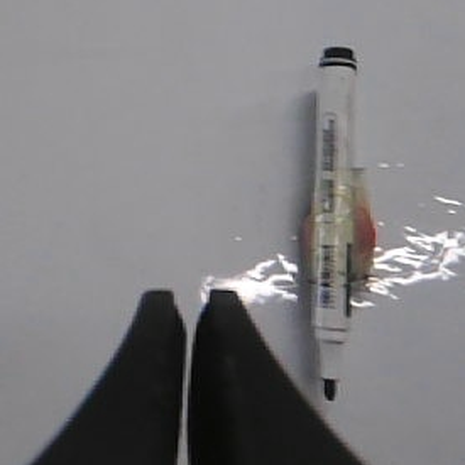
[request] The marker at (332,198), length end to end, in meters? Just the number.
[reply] 0.137
